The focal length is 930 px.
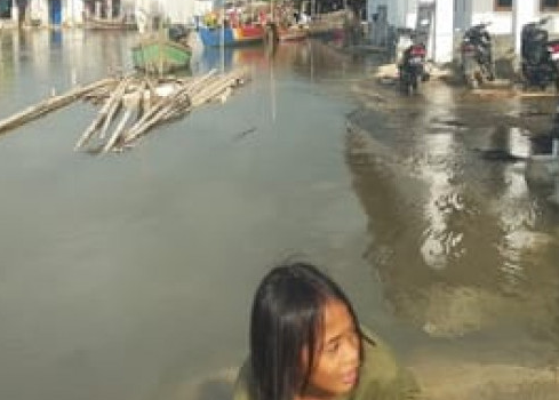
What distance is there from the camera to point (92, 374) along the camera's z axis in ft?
17.0

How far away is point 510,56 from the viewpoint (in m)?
18.2

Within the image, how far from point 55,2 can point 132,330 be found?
217 ft

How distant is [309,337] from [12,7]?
2571 inches

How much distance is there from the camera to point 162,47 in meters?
25.0

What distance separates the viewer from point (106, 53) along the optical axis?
37057mm

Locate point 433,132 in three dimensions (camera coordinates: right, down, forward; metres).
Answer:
(2.21, -0.97, 13.34)

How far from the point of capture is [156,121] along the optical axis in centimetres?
1559

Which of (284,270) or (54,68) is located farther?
(54,68)

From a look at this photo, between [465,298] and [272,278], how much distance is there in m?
4.11

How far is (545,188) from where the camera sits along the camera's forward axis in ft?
29.7

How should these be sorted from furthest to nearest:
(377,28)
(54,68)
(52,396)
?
(377,28), (54,68), (52,396)

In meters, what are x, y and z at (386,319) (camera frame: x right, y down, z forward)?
(0.68, 0.75, 5.87)

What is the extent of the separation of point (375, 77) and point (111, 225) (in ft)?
51.0

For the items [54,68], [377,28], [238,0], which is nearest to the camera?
[54,68]

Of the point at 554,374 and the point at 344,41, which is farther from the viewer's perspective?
the point at 344,41

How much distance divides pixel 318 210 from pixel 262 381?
6.54 metres

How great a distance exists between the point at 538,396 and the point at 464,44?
14.2 metres

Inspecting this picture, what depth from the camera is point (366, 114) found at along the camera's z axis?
52.5 feet

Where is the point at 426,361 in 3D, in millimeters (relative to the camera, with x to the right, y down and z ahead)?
(809, 888, 5120)

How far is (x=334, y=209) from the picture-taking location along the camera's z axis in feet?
29.4

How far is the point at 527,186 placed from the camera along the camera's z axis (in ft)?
30.7

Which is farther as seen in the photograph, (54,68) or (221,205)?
(54,68)
